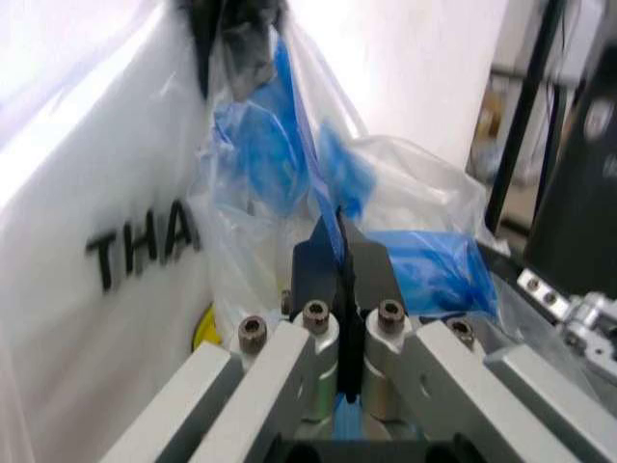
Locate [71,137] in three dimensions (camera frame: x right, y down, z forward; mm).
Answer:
(-116, -35, 152)

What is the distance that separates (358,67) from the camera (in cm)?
34.4

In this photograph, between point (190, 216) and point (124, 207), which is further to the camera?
point (190, 216)

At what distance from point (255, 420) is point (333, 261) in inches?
2.52

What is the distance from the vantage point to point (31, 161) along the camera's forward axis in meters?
0.141

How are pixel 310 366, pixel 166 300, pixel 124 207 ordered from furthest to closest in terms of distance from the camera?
pixel 166 300 → pixel 124 207 → pixel 310 366

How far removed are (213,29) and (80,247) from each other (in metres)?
0.128

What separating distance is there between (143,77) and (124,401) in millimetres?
161

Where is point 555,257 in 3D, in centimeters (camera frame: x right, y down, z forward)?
(47.5, 3.5, 59.2)

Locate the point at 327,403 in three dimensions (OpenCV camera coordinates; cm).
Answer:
(0.6, 3.8, 9.3)

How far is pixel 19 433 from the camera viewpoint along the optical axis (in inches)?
6.22

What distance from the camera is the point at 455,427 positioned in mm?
66

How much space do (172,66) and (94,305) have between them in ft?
0.381

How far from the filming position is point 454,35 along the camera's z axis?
441 millimetres

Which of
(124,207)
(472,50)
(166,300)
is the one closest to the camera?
(124,207)

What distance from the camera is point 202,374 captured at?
7.1 cm

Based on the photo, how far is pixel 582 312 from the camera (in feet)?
0.580

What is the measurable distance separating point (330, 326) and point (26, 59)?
215 millimetres

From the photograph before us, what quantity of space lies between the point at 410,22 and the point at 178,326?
358 millimetres

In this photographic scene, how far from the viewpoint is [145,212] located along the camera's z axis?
0.196 metres

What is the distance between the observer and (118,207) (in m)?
0.179

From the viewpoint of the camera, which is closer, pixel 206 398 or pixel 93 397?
pixel 206 398

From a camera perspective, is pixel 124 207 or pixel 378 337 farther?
pixel 124 207
